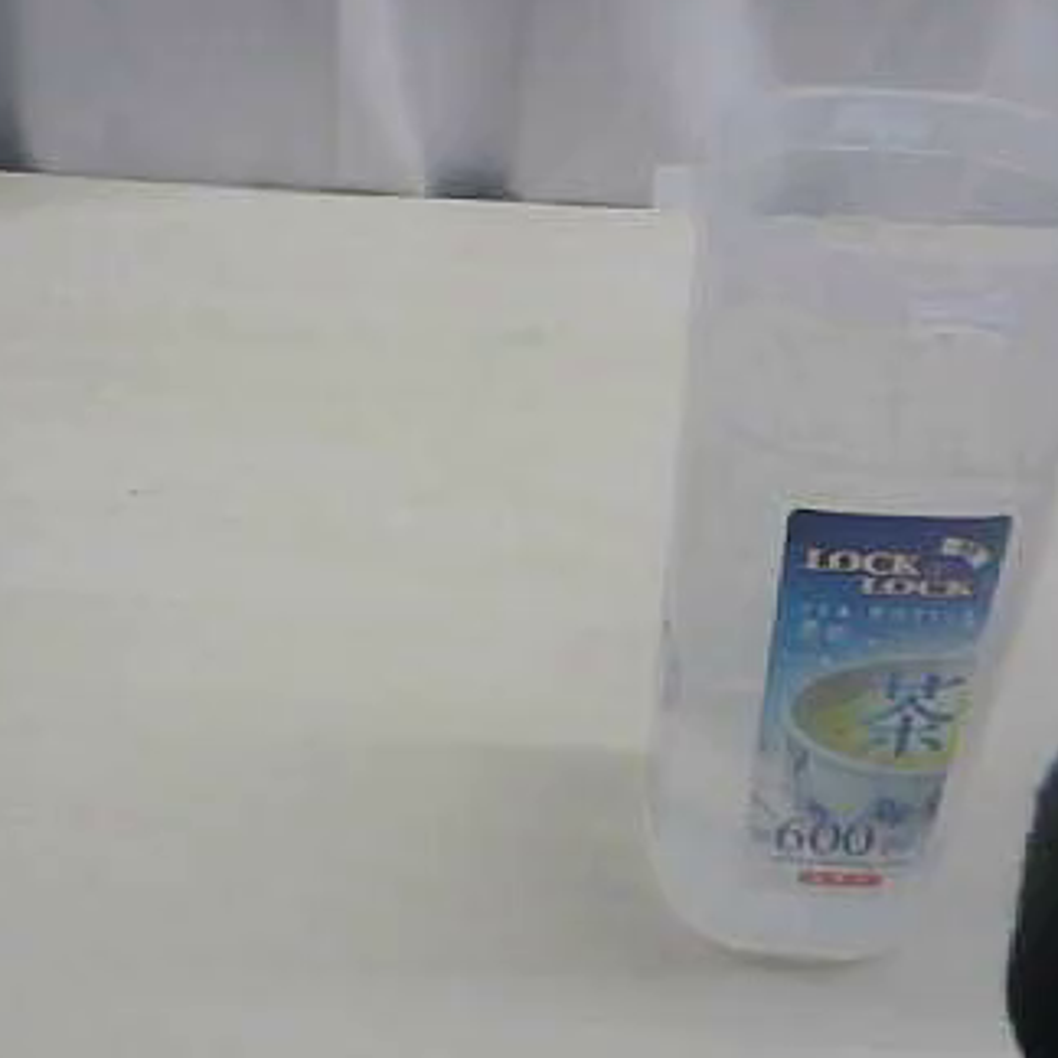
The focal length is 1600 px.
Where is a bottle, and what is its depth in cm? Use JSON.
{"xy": [925, 266], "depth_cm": 25.1}
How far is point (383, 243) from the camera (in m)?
0.641
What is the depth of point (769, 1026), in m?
0.330
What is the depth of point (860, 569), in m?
0.287
